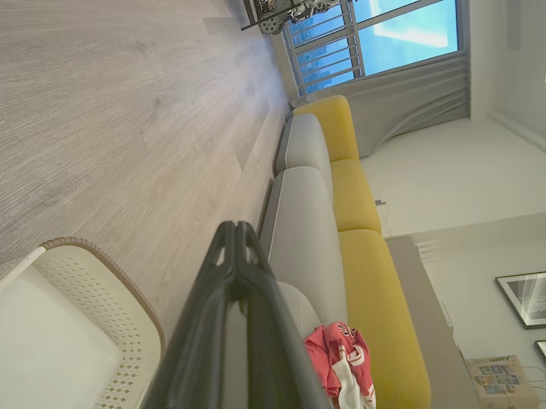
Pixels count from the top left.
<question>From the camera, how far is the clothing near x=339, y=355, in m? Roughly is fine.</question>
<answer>0.63 metres.</answer>
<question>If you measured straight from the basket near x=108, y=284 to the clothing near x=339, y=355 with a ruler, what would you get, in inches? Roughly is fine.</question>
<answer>20 inches.</answer>
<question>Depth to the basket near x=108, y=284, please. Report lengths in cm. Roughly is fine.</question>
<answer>42 centimetres.</answer>
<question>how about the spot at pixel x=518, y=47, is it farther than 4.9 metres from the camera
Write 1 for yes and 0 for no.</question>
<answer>0</answer>
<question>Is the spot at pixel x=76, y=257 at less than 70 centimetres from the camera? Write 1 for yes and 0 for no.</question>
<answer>1</answer>
